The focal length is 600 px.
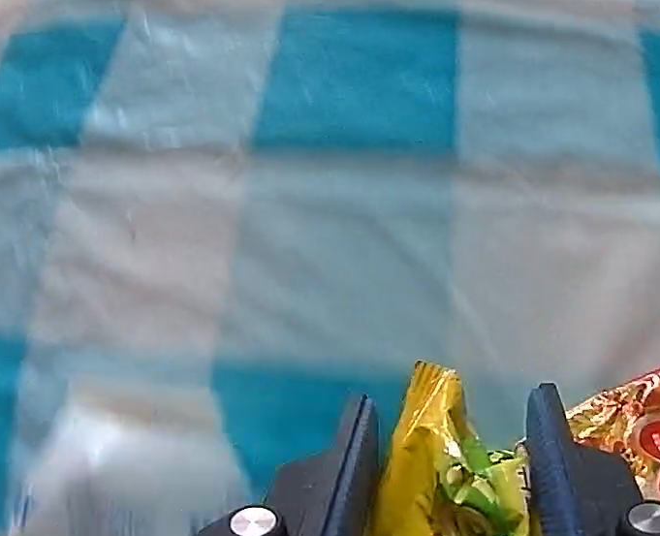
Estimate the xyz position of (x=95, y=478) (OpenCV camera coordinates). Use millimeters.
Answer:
(-61, 52, 136)

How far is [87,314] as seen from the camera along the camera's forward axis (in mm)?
151

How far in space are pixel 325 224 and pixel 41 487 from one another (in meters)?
0.10

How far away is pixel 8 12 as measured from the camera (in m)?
0.20

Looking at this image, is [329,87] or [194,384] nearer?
[194,384]

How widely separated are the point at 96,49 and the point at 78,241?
72mm

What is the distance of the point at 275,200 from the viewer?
6.11 inches

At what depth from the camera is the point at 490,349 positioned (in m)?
0.13

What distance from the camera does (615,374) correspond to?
12.7cm

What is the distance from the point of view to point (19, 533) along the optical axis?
13.3 cm

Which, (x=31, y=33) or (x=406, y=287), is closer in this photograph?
(x=406, y=287)

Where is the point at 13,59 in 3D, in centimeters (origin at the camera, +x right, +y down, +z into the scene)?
(-12.3, -7.5, 19.1)

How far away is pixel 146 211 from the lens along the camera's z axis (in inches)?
6.28

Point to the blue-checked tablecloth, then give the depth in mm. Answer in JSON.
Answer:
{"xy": [365, 229], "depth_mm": 149}

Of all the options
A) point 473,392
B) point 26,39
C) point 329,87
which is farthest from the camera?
point 26,39

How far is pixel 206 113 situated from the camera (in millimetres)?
168

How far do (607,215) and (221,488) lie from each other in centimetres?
11.8

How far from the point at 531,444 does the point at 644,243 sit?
0.07 m
